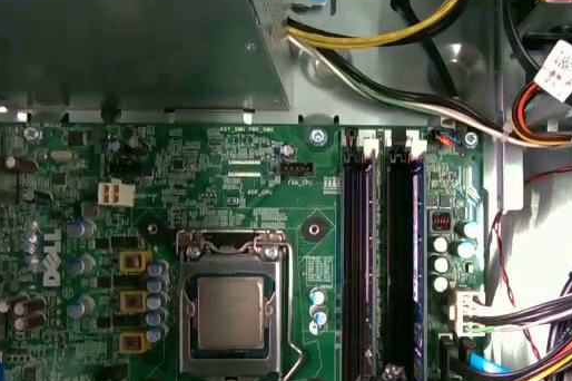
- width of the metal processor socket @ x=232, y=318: 5.0 cm
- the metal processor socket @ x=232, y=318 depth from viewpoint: 19.9 cm
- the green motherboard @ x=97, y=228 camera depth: 20.4 cm
